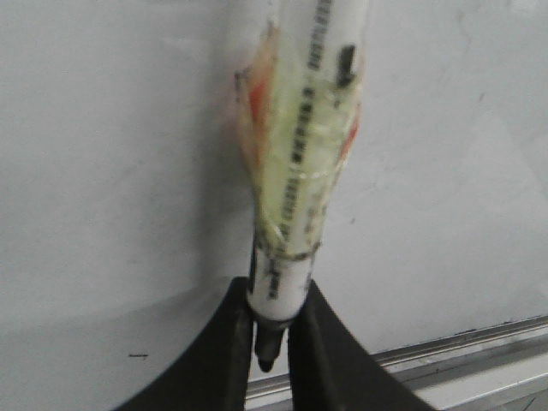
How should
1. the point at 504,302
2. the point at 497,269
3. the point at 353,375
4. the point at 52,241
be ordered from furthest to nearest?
the point at 504,302 → the point at 497,269 → the point at 52,241 → the point at 353,375

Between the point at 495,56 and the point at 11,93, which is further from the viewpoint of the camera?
the point at 495,56

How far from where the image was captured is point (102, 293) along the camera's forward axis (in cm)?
10.5

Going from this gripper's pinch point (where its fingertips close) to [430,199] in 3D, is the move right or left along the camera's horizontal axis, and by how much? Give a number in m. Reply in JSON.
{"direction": "right", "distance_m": 0.050}

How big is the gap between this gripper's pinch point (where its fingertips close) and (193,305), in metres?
0.02

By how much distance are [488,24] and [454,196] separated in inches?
2.16

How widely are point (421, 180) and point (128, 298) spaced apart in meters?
0.09

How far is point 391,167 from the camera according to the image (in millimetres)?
120

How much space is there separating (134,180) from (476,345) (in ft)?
0.61

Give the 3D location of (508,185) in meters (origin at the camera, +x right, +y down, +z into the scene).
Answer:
(0.080, -0.001, 0.147)

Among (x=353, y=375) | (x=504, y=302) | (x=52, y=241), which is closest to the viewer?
(x=353, y=375)

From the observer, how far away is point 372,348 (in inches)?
6.79

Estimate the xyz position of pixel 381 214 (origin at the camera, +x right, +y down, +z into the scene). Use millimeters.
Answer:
(33, 8, 130)

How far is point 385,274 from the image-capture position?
5.83 inches

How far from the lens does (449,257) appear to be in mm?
158

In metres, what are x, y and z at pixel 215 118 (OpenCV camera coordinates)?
(-0.013, -0.015, 0.091)

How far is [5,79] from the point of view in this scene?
73mm

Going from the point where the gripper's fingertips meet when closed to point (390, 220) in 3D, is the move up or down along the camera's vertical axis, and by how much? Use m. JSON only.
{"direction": "up", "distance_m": 0.023}

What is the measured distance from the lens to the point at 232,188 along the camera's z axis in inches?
4.04

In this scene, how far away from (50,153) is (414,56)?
0.273ft

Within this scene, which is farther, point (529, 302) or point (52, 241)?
point (529, 302)

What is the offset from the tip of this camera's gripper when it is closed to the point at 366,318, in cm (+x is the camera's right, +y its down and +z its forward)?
(3.5, 1.6, 4.2)

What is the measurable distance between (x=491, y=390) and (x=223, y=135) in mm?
238

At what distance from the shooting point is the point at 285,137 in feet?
0.24

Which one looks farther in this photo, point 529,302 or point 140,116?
point 529,302

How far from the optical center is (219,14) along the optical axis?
0.262 ft
